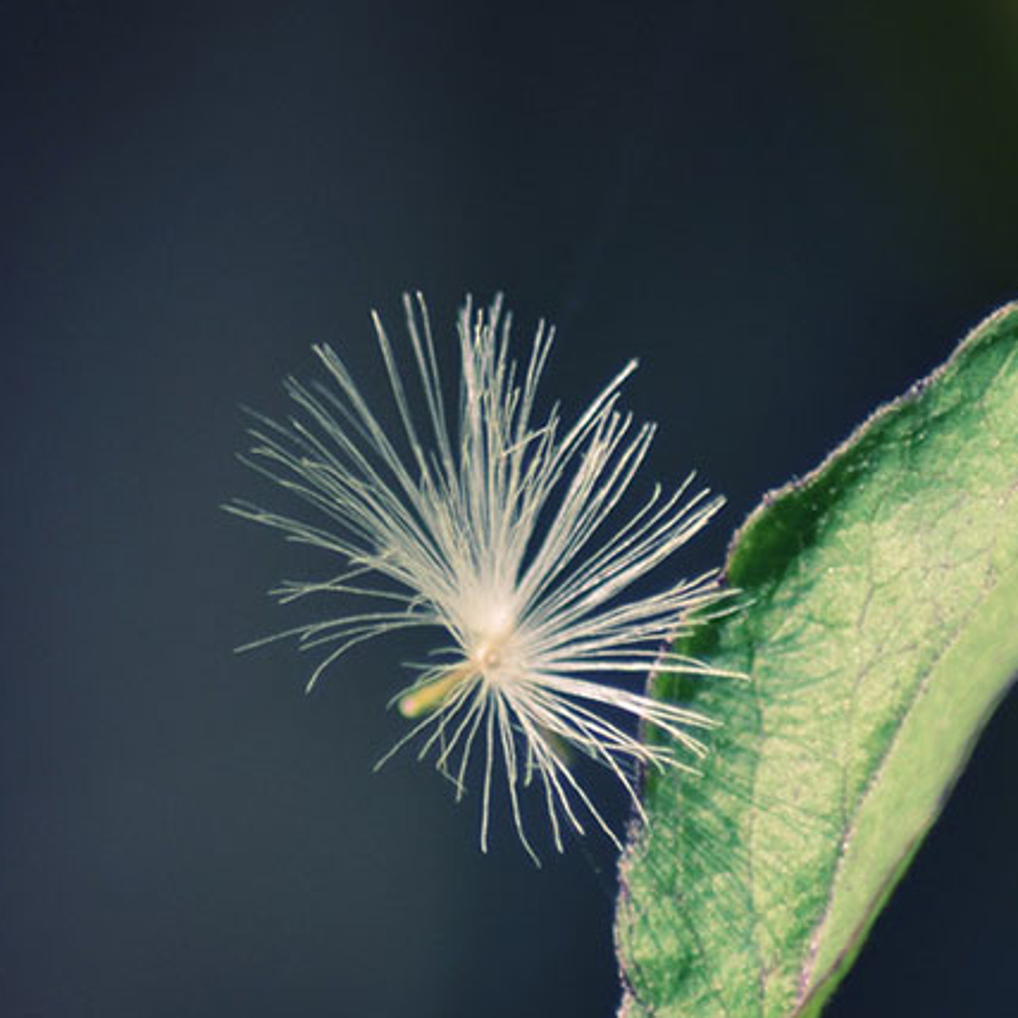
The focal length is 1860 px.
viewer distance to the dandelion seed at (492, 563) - 4.6 cm
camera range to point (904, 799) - 3.4 cm
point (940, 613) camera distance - 3.5 cm
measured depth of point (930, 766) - 3.4 cm
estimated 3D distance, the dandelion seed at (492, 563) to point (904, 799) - 1.4 cm
